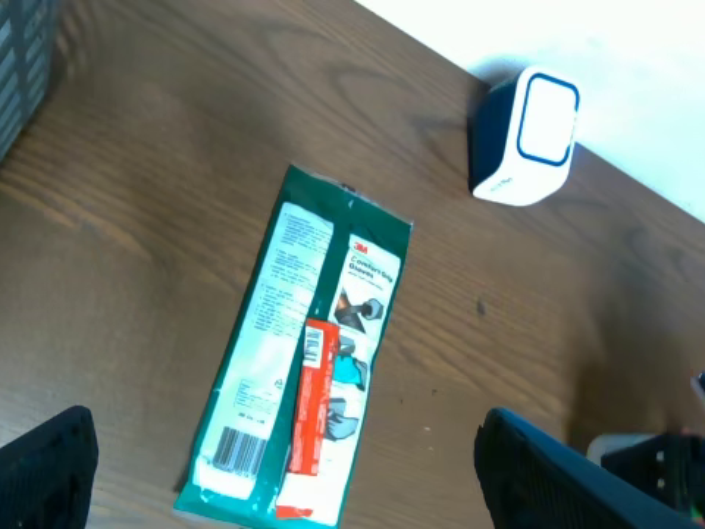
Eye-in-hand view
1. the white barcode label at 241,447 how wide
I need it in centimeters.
3.6 centimeters
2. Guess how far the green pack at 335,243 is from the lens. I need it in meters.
0.435 meters
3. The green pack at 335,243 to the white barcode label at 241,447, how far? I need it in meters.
0.191 meters
